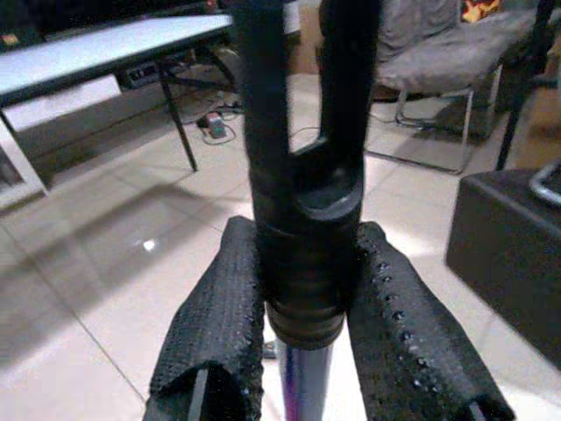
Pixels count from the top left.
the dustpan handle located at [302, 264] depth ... 7.3 centimetres
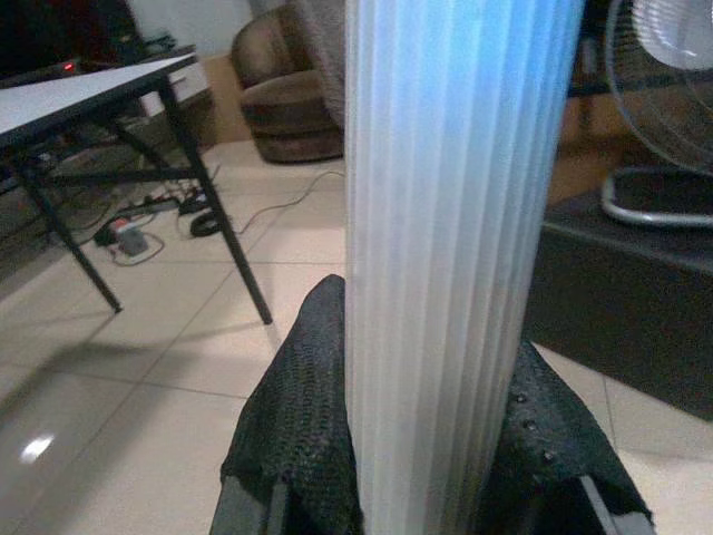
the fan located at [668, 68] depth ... 67.4 centimetres
